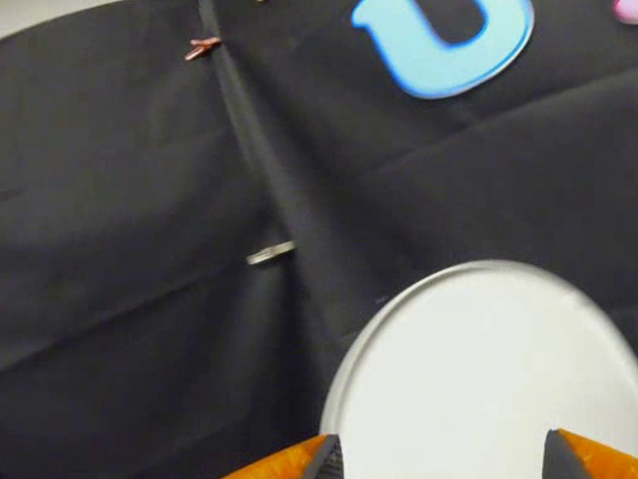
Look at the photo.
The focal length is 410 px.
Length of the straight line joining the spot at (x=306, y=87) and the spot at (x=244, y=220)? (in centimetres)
Roughly 40.2 centimetres in a straight line.

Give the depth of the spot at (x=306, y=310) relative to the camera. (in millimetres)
1102 millimetres or so.

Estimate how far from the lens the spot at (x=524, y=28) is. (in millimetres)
481 millimetres, roughly.

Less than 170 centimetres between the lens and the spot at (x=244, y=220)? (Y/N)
Y

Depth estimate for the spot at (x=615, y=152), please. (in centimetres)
The depth is 44.4 centimetres.

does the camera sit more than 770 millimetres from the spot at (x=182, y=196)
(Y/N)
Y

